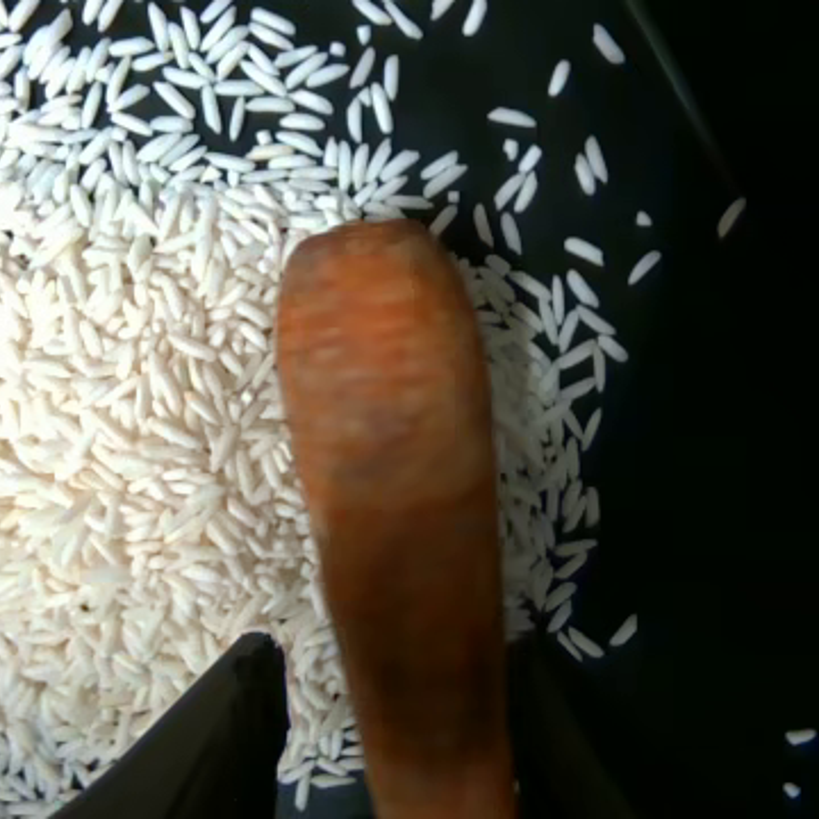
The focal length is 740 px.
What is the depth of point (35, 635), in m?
0.117
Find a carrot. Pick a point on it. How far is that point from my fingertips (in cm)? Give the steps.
Where the fingertips would meet: at (380, 672), depth ≈ 9.5 cm
Carrot: at (378, 349), depth ≈ 8.3 cm
Forward = object depth − fingertip depth = 8.3 − 9.5 = -1.2 cm
Right of the fingertips ≈ 0.0 cm
Down from the fingertips ≈ -4.1 cm
Straight-line distance = √(forward² + right² + down²) = √((-1.2)² + 0.0² + (-4.1)²) = 4.3 cm
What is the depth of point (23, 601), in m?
0.116
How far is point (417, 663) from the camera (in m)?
0.091
